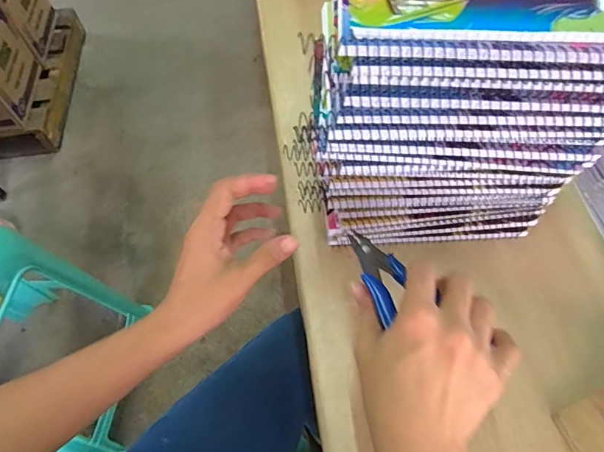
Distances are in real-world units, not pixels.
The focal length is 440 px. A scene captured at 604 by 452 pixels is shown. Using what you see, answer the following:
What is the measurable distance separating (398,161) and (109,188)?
1521 mm

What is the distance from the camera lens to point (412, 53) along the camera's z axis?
245 millimetres

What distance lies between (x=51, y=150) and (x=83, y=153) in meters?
0.131

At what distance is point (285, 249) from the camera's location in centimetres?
34.5

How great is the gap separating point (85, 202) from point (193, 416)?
50.45 inches

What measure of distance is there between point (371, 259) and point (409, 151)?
0.084 m

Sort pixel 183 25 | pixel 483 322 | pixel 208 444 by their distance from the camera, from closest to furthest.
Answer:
1. pixel 483 322
2. pixel 208 444
3. pixel 183 25

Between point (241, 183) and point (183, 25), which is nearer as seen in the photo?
point (241, 183)

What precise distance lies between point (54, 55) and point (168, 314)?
78.99 inches

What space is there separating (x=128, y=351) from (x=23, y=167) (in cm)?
177.9

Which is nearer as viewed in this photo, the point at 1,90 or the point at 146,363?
the point at 146,363

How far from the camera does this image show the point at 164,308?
0.337 meters

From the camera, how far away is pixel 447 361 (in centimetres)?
26.3

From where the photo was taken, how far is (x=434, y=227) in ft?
1.392

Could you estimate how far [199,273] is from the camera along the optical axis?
1.099 ft

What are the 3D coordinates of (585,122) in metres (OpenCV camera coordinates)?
(0.185, -0.068, 0.284)

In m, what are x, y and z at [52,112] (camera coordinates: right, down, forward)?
(-0.972, -0.447, 1.713)

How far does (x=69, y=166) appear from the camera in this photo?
1730 millimetres

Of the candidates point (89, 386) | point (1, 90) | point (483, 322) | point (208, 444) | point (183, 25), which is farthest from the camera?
point (183, 25)

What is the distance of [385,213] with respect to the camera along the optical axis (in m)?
0.396

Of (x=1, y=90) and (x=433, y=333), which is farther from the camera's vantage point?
(x=1, y=90)

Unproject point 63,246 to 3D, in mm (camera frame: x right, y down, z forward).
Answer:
(-806, 68, 1518)

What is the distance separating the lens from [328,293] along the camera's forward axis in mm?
421
